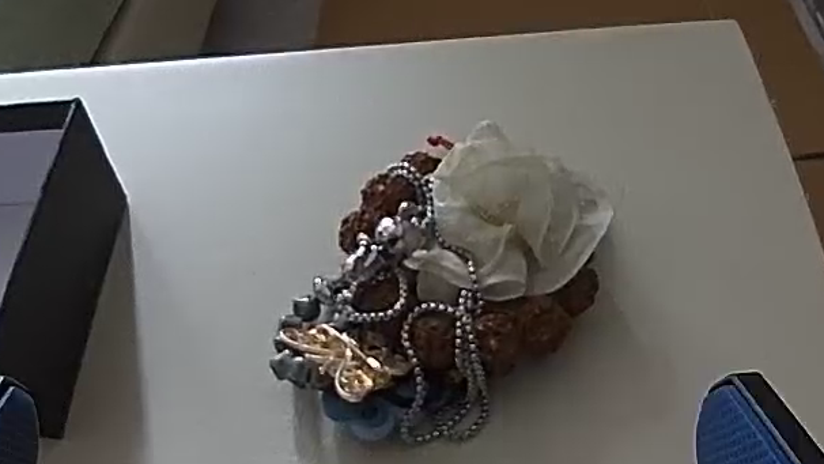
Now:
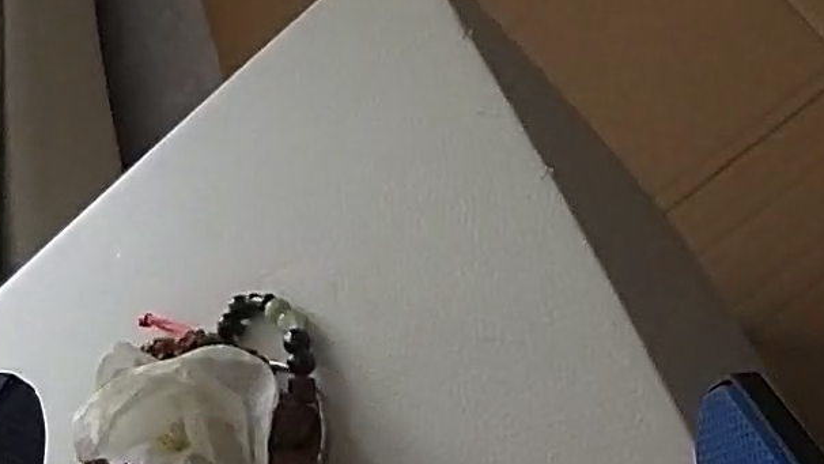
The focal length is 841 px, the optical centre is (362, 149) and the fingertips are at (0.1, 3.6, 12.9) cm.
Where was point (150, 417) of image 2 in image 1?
[492, 183]
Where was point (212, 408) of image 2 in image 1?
[555, 203]
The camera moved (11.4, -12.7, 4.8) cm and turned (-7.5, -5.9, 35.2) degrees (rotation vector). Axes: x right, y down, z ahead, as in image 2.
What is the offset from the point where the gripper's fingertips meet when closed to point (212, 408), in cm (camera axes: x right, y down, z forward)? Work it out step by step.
In image 1: (555, 203)
Lens distortion: small
Corrected for the turn = (555, 203) rotated by (7.5, 5.9, -35.2) degrees = (608, -53)
Parallax in y = -53 - 408 = -461 px
Pixels from centre = -53 - 149 = -202 px
Depth = (focal length × move down - pixels from centre × move ahead) / parallax = (841 × (-12.7) - (-202) × 4.8) / (-461) = (-10680.7 - (-969.6)) / (-461) = -9711.1 / (-461) = 21.1 cm
Right of the camera ≈ -3.9 cm
Down from the camera ≈ 6.8 cm
Offset = (right, down, depth) - fingertips = (-3.9, 6.8, 21.1) - (0.1, 3.6, 12.9) = (-4.0, 3.2, 8.2) cm
Is that point where the fingertips would close? no
